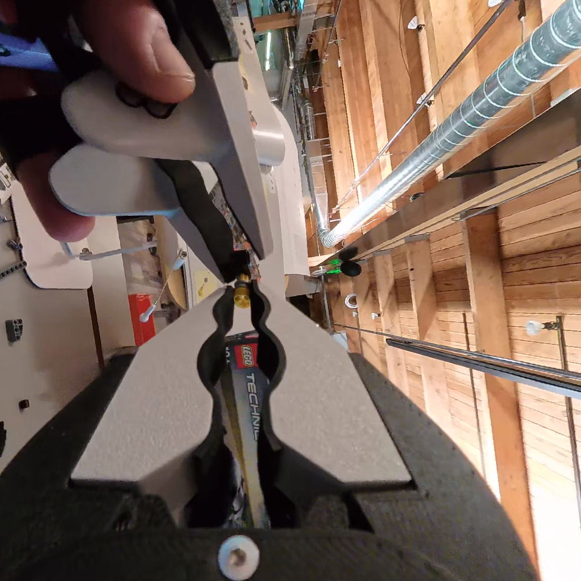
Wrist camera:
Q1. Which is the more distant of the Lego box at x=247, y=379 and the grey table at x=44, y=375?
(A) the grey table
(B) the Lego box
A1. (B)

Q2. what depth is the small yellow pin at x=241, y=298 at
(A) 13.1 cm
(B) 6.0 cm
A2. (A)

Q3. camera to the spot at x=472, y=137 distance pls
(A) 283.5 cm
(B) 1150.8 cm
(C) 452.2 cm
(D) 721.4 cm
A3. (A)

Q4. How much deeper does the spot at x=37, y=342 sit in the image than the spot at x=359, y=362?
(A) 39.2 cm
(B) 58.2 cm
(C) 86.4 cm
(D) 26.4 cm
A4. (D)

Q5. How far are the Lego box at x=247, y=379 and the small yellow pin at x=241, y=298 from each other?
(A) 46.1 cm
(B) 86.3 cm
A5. (A)

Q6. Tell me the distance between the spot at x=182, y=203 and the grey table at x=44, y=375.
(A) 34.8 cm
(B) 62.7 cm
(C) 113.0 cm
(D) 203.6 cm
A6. (A)

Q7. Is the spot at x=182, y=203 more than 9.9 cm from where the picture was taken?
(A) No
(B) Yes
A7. (B)

